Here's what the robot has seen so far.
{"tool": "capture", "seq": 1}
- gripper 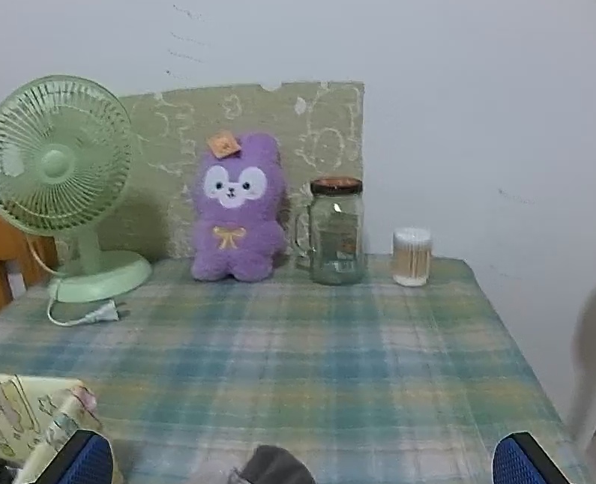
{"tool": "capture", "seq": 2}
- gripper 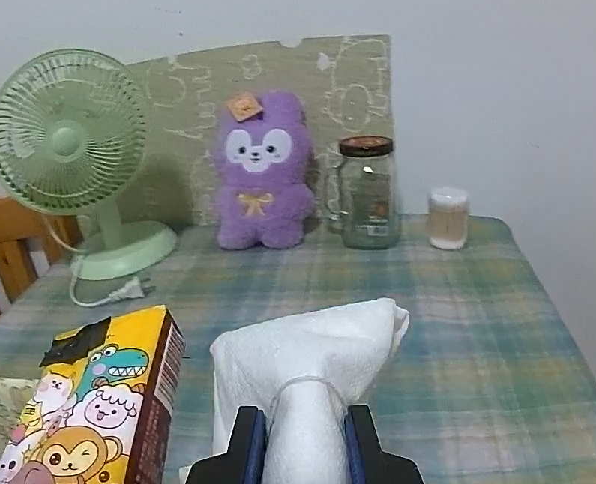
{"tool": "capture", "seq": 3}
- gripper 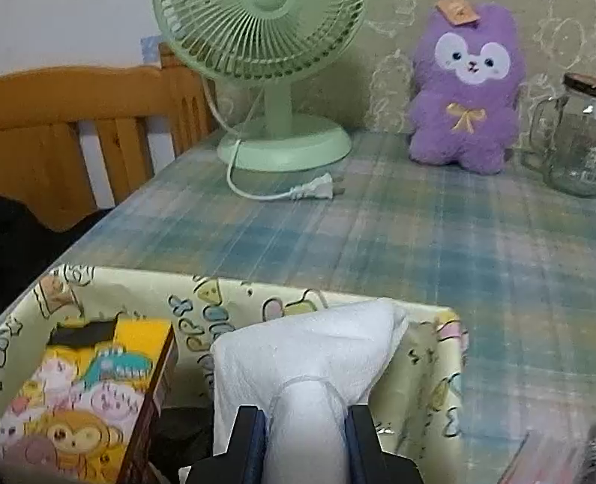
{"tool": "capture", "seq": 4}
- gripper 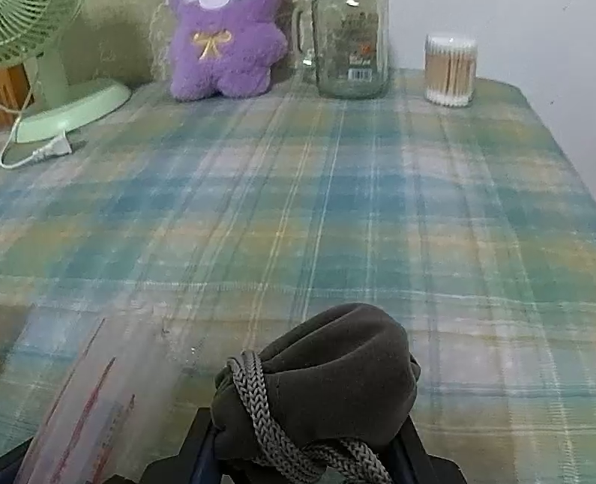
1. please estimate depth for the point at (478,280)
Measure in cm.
24.1 cm
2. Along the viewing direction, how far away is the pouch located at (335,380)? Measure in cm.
9.9 cm
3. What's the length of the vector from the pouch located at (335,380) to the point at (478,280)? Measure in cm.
16.9 cm
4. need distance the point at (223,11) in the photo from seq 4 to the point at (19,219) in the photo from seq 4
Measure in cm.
30.3 cm
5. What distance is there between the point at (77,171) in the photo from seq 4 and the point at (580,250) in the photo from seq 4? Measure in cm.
41.9 cm
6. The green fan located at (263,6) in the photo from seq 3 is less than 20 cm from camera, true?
No
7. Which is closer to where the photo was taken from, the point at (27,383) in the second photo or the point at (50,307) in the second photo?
The point at (27,383) in the second photo
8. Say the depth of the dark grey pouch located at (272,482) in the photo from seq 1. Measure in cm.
25.9 cm
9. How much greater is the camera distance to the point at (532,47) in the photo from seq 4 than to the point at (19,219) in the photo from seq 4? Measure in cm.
16.6 cm
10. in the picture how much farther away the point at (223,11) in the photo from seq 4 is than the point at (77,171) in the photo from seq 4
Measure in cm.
6.3 cm
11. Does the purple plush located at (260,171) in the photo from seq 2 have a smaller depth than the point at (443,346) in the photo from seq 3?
No
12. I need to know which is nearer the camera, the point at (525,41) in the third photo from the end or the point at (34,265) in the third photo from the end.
The point at (525,41) in the third photo from the end
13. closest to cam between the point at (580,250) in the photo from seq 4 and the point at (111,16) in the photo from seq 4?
The point at (580,250) in the photo from seq 4
